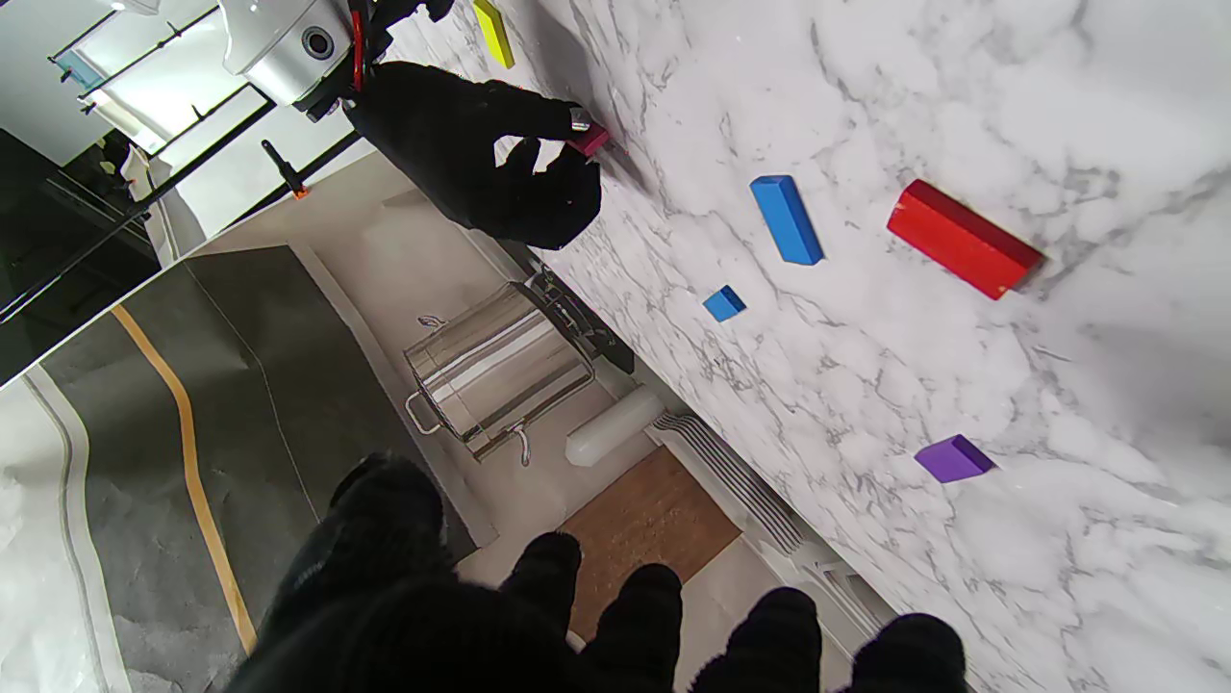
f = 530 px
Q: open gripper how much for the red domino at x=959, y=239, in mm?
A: Around 18mm.
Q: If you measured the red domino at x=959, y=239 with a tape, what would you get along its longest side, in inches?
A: Around 1.7in.
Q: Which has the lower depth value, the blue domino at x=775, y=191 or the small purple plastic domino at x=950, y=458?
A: The blue domino.
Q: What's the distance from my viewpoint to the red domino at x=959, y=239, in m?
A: Around 0.163m.
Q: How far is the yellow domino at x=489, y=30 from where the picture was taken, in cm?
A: Around 35.2cm.
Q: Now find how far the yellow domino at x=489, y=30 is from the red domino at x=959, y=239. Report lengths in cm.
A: Around 32.5cm.
